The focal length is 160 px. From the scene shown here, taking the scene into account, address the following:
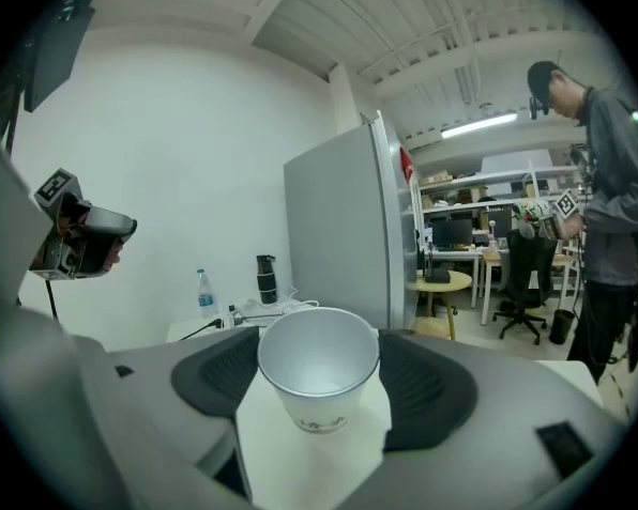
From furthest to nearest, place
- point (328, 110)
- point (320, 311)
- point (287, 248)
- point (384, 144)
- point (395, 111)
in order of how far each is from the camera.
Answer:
point (395, 111) → point (328, 110) → point (287, 248) → point (384, 144) → point (320, 311)

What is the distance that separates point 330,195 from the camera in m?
0.65

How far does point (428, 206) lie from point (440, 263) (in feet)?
3.63

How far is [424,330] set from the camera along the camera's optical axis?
113.8 centimetres

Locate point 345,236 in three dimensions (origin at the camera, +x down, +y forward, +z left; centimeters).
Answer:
(-7.2, 63.2, -10.4)

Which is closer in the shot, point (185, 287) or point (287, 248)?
point (185, 287)

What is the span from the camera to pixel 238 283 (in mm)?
758

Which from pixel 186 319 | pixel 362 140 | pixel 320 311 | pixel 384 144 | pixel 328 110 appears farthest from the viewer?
pixel 328 110

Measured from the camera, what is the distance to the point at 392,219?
50.0 cm

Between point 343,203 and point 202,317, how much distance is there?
797 mm

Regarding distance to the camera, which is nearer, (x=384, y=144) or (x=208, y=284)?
(x=384, y=144)

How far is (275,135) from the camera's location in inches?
34.48

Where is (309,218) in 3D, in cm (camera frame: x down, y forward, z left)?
(-16.9, 73.4, 4.2)

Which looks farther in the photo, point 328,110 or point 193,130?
point 328,110

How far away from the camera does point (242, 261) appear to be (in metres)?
0.77

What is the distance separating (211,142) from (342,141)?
0.67 metres

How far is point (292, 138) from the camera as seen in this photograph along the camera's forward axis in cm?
95.9

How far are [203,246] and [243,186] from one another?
0.37 meters

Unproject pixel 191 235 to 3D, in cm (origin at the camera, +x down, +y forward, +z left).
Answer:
(-8.6, 61.6, 58.1)

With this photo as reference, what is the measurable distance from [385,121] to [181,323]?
47.28 inches

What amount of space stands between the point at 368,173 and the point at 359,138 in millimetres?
156

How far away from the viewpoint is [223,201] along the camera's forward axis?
2.316ft

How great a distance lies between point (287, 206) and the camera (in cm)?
81.9
